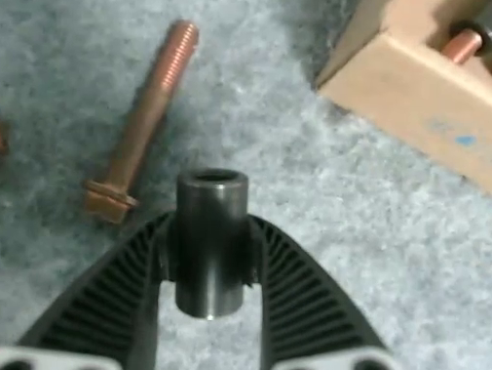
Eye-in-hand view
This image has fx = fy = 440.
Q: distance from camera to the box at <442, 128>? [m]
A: 0.139m
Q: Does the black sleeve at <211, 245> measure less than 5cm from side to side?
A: yep
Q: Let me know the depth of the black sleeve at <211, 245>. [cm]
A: 11.0cm
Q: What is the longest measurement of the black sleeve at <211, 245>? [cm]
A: 3.8cm
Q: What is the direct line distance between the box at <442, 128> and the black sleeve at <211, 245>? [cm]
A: 8.3cm
